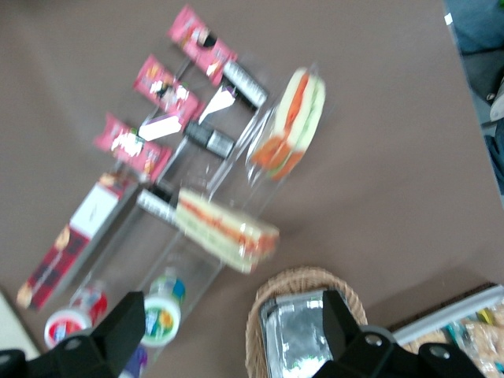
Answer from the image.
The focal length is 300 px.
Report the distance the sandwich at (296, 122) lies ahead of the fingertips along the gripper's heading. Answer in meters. 0.205 meters.
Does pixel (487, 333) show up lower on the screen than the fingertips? Yes.
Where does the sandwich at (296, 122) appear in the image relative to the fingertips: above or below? Above.
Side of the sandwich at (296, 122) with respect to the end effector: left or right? Right.
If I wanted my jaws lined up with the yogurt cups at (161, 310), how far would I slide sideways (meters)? Left 0.105 meters.
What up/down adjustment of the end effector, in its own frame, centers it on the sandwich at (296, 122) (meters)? Up 0.104 meters.
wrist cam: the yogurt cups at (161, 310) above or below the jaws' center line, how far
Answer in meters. Down 0.120 meters.
